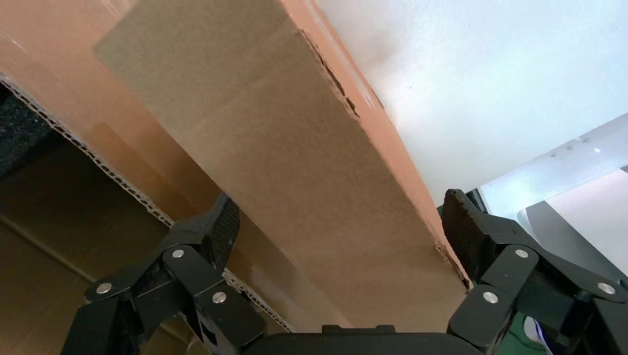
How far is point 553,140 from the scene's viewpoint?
1.138ft

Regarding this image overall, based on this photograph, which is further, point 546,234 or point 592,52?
point 546,234

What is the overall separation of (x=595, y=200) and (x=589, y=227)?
0.087 metres

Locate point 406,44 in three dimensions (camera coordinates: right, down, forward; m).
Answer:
(0.081, -0.121, 0.283)

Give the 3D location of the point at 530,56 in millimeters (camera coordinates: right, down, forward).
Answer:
(198, -115, 293)

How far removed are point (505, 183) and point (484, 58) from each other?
676 millimetres

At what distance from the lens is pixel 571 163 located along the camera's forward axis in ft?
2.728

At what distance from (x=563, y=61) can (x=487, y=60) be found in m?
0.073

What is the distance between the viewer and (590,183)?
84.4cm

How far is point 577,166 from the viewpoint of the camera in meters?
0.837

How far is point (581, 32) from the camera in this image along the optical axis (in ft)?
0.926

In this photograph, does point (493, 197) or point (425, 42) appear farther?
point (493, 197)

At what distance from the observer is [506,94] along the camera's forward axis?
1.030 feet

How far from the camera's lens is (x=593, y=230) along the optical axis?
756mm

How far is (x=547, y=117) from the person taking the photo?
1.084 ft

